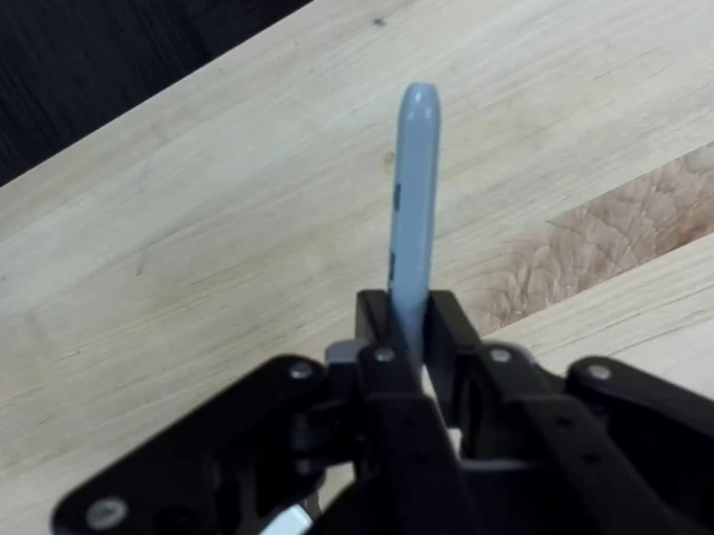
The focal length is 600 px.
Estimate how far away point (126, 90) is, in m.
1.179
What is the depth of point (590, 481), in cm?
8.3
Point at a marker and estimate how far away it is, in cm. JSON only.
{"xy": [415, 189], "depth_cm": 15.5}
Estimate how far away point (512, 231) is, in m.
0.308
